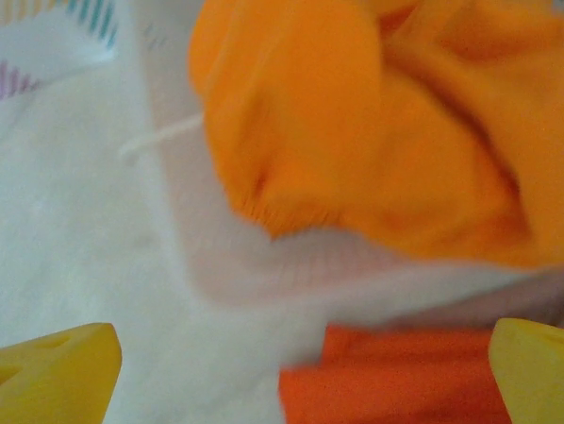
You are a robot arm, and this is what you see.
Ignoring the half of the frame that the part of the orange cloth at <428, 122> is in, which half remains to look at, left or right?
left
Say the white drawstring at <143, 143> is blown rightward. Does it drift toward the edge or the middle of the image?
the middle
